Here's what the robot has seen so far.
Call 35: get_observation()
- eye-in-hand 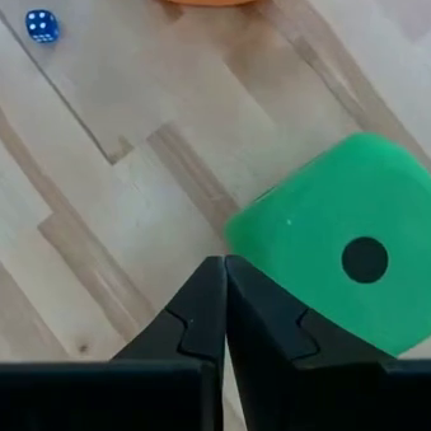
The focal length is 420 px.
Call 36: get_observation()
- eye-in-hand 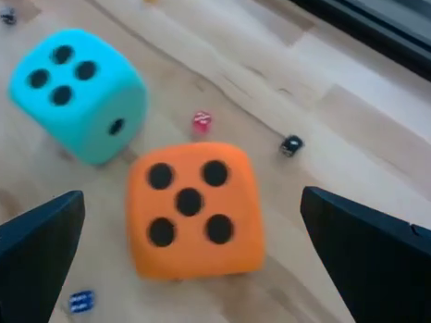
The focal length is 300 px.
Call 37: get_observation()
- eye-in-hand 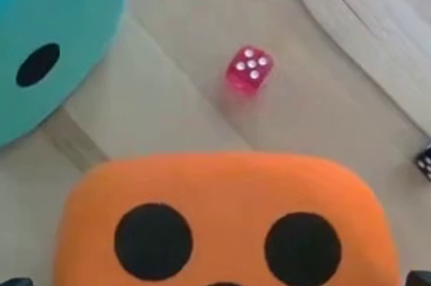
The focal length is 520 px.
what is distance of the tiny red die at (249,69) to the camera Estimated at 18.6 centimetres.
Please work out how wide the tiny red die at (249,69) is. Around 1.4 centimetres, I'd say.
